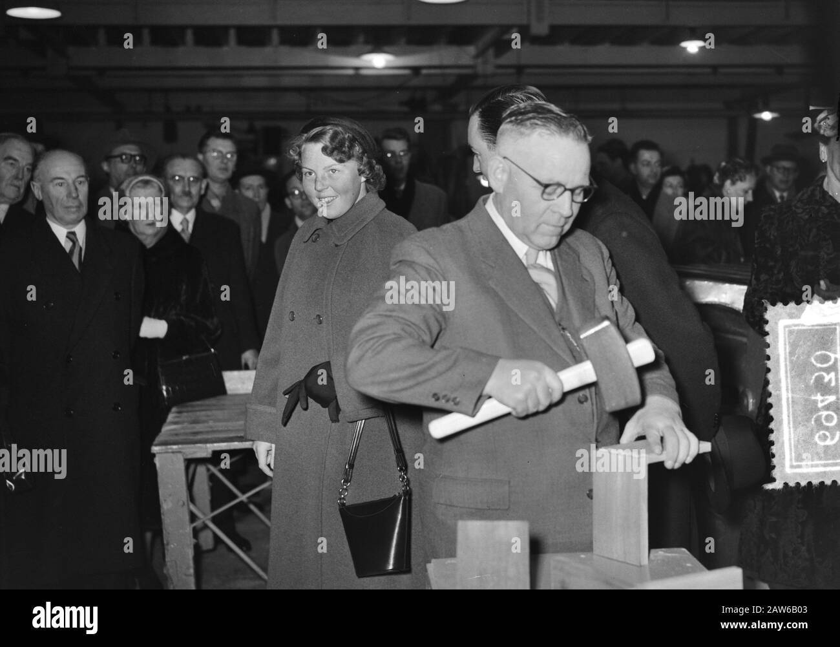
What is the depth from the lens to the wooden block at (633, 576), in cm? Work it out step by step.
Edge pixels: (547, 574), (705, 567)
True size parallel to the image plane ≈ 26.1 cm
Size in pixels = √((705 - 547)² + (574 - 567)²) = 158 px
Focal length ≈ 970 px
Distance = focal length × true size / size in pixels = 970 × 26.1 / 158 = 160.2 cm
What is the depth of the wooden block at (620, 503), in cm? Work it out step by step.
Edge pixels: (631, 442), (631, 565)
True size parallel to the image plane ≈ 20.1 cm
Size in pixels = 565 - 442 = 123 px
Distance = focal length × true size / size in pixels = 970 × 20.1 / 123 = 158.5 cm
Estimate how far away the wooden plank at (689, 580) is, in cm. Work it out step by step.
Edge pixels: (637, 586), (743, 586)
True size parallel to the image plane ≈ 16.7 cm
Size in pixels = 743 - 637 = 106 px
Distance = focal length × true size / size in pixels = 970 × 16.7 / 106 = 152.8 cm
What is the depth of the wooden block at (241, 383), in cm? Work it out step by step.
Edge pixels: (222, 375), (255, 375)
True size parallel to the image plane ≈ 14.4 cm
Size in pixels = 255 - 222 = 33 px
Distance = focal length × true size / size in pixels = 970 × 14.4 / 33 = 423.3 cm
